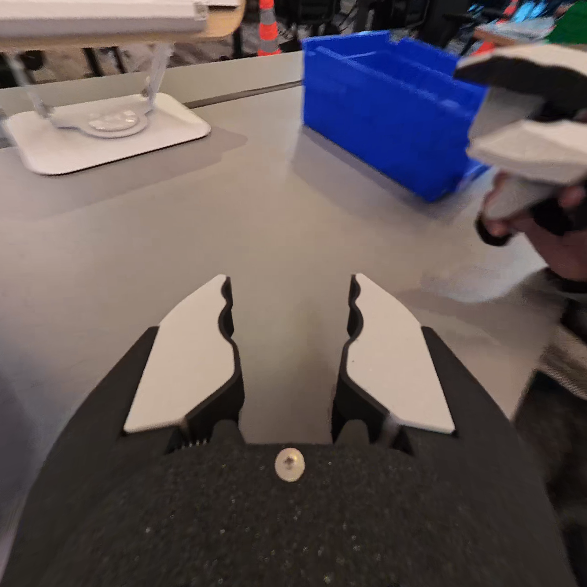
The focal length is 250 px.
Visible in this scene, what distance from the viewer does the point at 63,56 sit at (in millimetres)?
2172

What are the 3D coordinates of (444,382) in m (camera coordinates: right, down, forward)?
(0.043, 0.025, 0.070)

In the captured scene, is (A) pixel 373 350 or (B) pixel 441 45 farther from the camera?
(B) pixel 441 45

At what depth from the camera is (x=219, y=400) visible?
6.7 cm

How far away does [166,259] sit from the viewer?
0.239m

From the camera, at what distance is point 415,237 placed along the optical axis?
0.298m

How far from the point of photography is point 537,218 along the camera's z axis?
0.162 metres

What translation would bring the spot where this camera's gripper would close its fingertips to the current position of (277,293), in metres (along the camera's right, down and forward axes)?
(-0.014, 0.009, 0.089)

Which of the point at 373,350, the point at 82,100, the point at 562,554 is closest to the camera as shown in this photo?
the point at 562,554

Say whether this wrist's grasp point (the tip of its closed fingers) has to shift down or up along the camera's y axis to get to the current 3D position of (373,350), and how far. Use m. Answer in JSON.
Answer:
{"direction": "down", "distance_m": 0.028}

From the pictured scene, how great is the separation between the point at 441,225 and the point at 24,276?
1.442ft

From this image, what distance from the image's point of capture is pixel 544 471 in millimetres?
233

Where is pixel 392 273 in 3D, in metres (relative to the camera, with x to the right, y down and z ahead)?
(0.105, -0.021, 0.262)

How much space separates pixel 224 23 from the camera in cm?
28.3

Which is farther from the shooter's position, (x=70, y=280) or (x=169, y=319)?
(x=70, y=280)

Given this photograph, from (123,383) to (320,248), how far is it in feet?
0.751

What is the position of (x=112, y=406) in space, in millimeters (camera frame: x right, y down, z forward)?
(-47, 29, 63)

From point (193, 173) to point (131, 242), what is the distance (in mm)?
132

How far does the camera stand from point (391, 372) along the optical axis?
0.072 m

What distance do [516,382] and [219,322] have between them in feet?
0.839

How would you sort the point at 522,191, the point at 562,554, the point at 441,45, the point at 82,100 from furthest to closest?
the point at 441,45
the point at 82,100
the point at 522,191
the point at 562,554

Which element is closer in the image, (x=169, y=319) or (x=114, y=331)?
(x=169, y=319)

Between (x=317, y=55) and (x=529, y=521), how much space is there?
1.532ft

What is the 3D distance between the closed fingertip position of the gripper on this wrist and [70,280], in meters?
0.207

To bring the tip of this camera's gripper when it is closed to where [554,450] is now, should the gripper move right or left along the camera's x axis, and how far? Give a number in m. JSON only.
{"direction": "right", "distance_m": 0.259}

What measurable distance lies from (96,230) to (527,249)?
499mm

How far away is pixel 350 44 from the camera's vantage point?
15.69 inches
